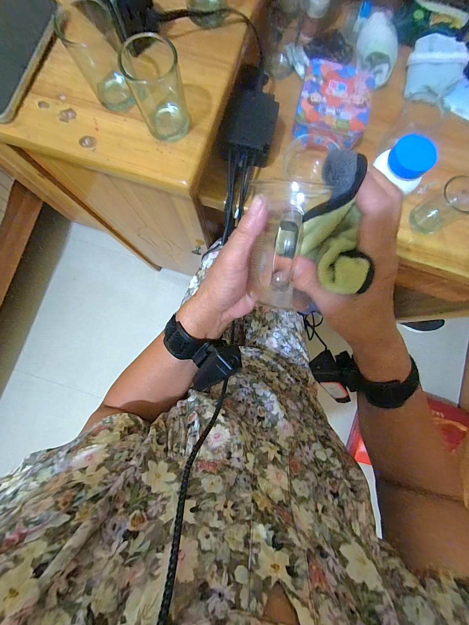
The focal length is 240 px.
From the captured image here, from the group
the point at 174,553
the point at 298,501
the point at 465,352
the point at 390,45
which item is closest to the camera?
the point at 174,553

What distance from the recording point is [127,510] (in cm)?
18.3

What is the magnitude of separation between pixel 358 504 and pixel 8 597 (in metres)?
0.27

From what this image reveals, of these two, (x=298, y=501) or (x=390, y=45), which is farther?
(x=390, y=45)

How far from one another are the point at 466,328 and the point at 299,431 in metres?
1.12

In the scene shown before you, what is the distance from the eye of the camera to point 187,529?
178 millimetres

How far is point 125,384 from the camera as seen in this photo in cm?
31.9

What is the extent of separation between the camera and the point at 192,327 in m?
0.27

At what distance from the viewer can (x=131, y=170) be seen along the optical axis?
274 mm

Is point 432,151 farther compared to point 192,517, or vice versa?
point 432,151

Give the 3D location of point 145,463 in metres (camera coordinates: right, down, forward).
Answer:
(-0.077, 0.130, 0.217)

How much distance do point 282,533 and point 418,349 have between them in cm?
117.5

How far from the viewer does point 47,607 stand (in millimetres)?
133

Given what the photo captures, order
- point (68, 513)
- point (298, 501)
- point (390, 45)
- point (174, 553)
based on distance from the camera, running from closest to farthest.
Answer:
point (174, 553) < point (68, 513) < point (298, 501) < point (390, 45)

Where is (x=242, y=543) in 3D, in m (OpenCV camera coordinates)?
(0.006, 0.163, 0.177)

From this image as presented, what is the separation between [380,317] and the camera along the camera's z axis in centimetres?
20.1

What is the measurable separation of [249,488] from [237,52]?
1.579ft

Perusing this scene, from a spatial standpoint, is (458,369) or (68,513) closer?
(68,513)

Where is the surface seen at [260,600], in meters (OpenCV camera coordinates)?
(0.016, 0.169, 0.148)

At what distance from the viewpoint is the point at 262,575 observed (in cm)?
16.1

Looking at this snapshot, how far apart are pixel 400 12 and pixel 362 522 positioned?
2.310ft

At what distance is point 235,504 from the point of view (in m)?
0.20

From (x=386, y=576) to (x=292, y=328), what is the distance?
365 mm
